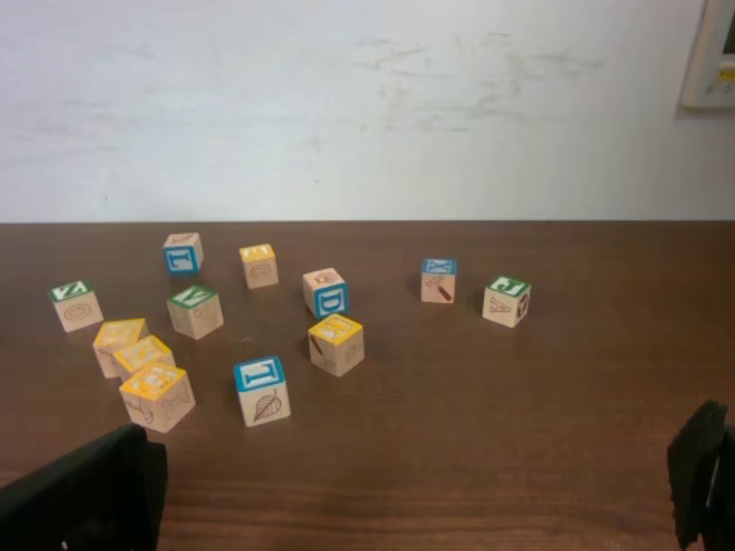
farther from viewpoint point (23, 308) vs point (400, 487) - Point (23, 308).
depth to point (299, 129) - 23 in.
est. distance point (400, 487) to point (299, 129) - 17 in.
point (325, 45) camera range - 21 in.
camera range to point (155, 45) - 21 in.
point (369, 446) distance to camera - 12 in.
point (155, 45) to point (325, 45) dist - 7 in.
